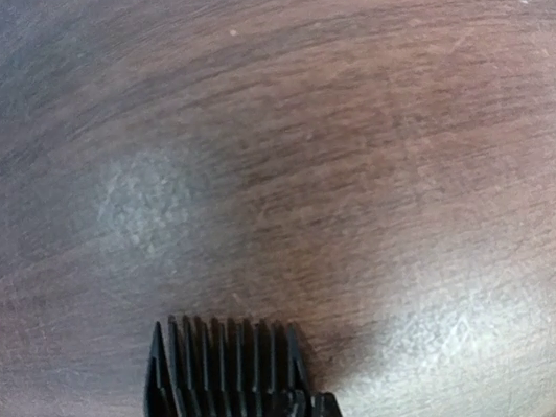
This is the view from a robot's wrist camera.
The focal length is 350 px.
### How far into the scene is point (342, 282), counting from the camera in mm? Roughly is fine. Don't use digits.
Ninety-three millimetres

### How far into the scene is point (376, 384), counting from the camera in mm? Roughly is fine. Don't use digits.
Ninety-six millimetres

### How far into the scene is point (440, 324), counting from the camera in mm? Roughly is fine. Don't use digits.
Ninety-two millimetres

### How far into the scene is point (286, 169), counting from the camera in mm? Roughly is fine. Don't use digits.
Ninety millimetres

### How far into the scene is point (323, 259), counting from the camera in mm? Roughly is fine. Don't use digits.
Ninety-two millimetres

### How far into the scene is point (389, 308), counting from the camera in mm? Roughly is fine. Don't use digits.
Ninety-three millimetres

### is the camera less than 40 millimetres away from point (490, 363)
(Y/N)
N

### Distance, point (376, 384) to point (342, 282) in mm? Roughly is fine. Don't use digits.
Thirty-six millimetres

